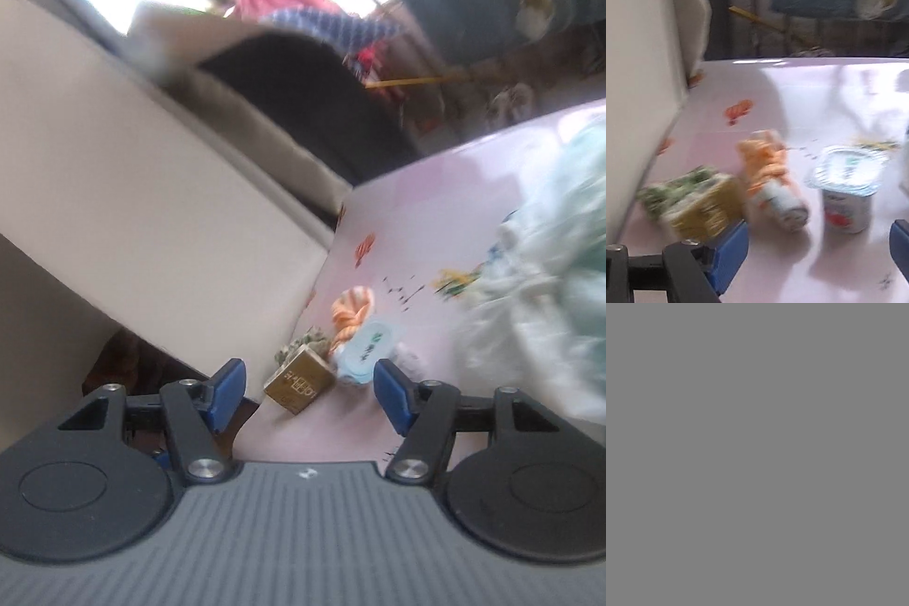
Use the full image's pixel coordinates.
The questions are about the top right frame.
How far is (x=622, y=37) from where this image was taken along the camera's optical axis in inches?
14.33

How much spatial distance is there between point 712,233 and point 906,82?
41.4 cm

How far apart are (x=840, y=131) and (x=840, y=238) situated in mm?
184

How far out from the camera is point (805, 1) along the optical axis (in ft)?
4.712

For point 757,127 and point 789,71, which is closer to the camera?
point 757,127

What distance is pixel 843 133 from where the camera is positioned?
1.493 ft

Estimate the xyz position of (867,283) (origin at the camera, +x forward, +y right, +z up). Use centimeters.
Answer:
(26.7, 8.8, -11.1)

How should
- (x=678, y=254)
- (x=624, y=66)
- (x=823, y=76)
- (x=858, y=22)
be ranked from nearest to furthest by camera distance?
(x=678, y=254) < (x=624, y=66) < (x=823, y=76) < (x=858, y=22)

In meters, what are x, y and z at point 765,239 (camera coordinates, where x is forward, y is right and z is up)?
(0.325, 0.007, -0.083)

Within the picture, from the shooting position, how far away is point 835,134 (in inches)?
17.90

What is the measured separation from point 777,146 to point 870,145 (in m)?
0.123

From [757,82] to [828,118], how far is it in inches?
6.26

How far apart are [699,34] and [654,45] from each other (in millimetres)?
148

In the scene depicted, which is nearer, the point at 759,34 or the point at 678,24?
the point at 678,24

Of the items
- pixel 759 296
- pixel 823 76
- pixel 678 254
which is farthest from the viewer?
pixel 823 76

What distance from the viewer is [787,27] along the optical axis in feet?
5.240

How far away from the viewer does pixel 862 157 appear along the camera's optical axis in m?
0.316

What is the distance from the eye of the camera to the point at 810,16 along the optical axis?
148.0 cm

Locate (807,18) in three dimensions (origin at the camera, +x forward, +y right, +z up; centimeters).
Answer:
(156.7, 22.2, 62.9)

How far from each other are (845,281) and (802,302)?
0.041m

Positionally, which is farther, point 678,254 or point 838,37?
point 838,37

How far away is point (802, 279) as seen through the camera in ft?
0.923

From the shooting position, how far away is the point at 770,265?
298 millimetres
